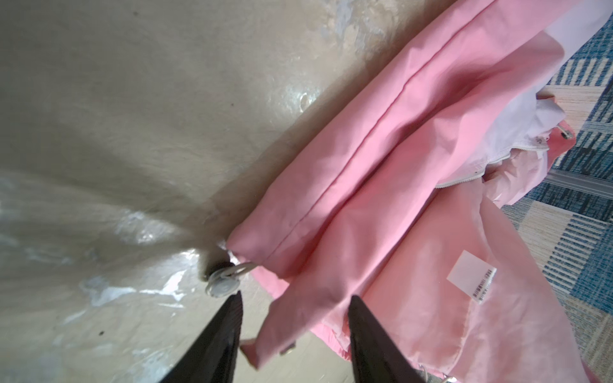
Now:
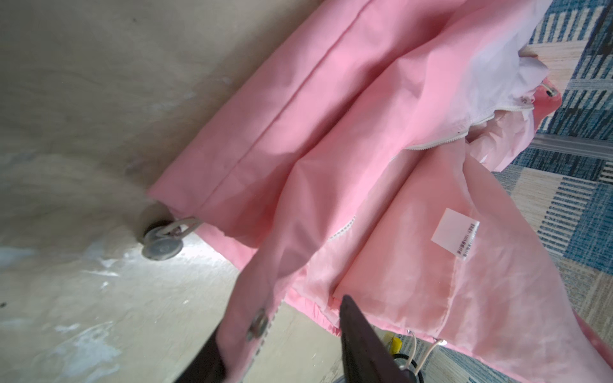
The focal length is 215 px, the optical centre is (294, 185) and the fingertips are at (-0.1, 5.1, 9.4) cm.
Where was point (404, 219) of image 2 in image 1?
[420, 256]
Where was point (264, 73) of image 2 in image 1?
[324, 140]
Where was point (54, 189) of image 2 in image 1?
[153, 239]
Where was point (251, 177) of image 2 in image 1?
[306, 231]
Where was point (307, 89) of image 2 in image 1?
[359, 156]
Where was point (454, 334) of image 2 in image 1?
[465, 373]
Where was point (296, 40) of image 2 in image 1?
[352, 114]
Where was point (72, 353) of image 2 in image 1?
[139, 373]
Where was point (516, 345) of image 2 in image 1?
out of view
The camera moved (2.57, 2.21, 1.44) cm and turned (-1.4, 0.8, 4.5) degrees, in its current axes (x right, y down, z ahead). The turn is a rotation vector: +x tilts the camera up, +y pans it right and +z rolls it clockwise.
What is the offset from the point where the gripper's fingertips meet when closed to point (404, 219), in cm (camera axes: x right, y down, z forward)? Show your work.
Match in image 1: (420, 256)
Lens distortion: small, but non-square pixels can throw off triangulation
Depth ≈ 22.0 cm
Right of the camera ≈ 11.2 cm
Down from the camera ≈ 3.3 cm
From the fingertips = (right, down, depth) - fingertips = (11.2, 3.3, 22.0) - (-0.1, 5.1, 9.4) = (11.3, -1.8, 12.6) cm
Between the fingers? no
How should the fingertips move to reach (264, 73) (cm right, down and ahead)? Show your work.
Match in image 1: (324, 140)
Lens distortion: small
Without the rotation = (324, 140) rotated by (1.4, -0.8, -4.5) degrees = (317, 132)
Disparity in y = 132 - 73 = 59 px
Pixels from centre = 132 - 185 = -53 px
Depth = (focal length * move down - pixels from centre * move ahead) / disparity = (215 * 2.21 - (-53) * 1.44) / 59 = (475.15 - (-76.32)) / 59 = 551.47 / 59 = 9.3 cm
Right of the camera ≈ -1.3 cm
Down from the camera ≈ -4.5 cm
From the fingertips = (right, down, depth) - fingertips = (-1.3, -4.5, 9.3) - (-0.1, 5.1, 9.4) = (-1.2, -9.6, -0.1) cm
Between the fingers? no
